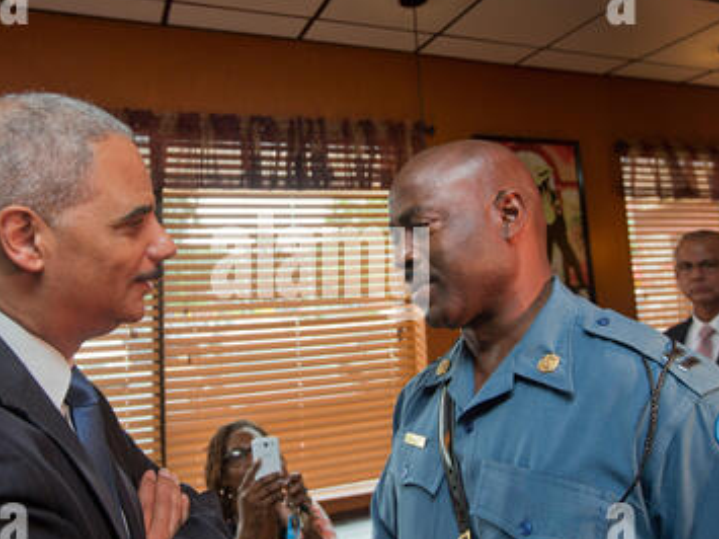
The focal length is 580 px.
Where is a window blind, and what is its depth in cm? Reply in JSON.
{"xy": [286, 327], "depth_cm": 240.7}
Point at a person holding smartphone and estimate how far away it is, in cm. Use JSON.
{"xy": [264, 499], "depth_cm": 174.7}
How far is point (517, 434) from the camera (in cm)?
101.1
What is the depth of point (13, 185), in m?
0.72
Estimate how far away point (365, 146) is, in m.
2.93
